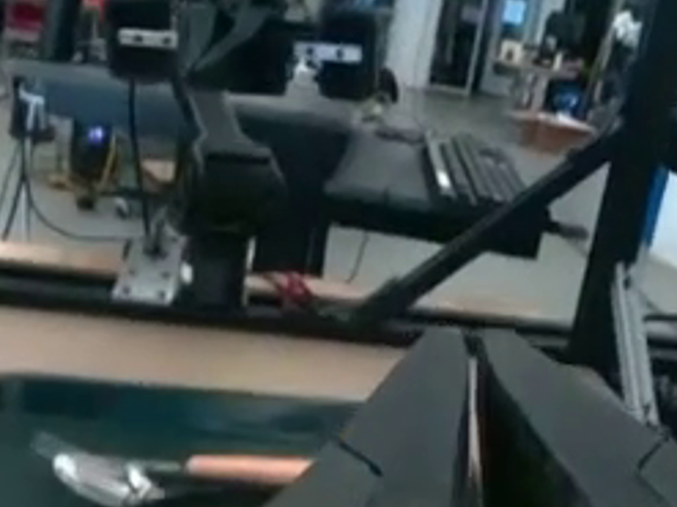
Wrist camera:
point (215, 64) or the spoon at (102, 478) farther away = Point (215, 64)
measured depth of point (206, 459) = 56.7 centimeters
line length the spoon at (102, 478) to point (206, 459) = 6.6 centimeters
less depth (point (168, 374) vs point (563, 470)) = Point (563, 470)
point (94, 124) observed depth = 121.4 centimeters
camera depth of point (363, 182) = 121.0 centimeters
